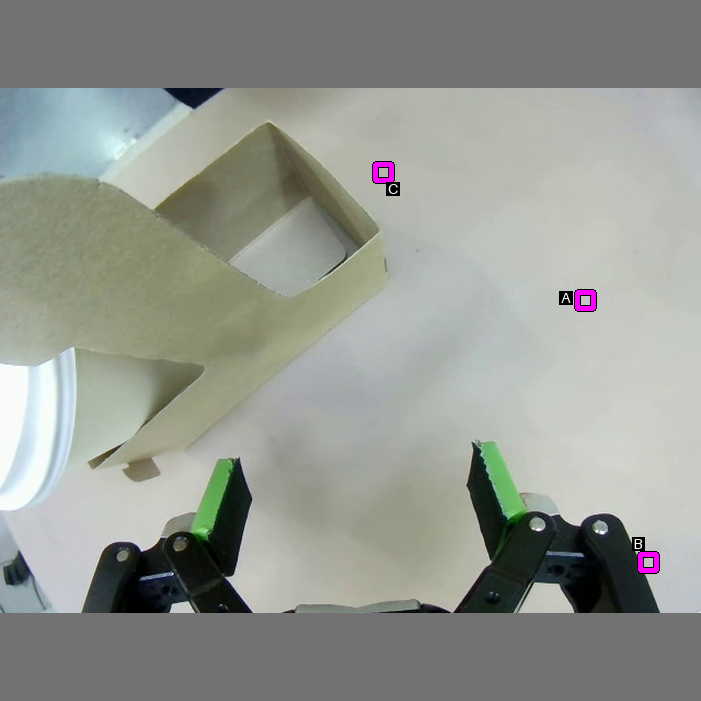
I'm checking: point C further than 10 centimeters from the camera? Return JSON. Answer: {"value": true}
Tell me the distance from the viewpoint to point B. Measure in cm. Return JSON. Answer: {"value_cm": 20.2}
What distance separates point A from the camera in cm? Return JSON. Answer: {"value_cm": 22.7}
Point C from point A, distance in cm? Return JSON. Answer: {"value_cm": 16.1}
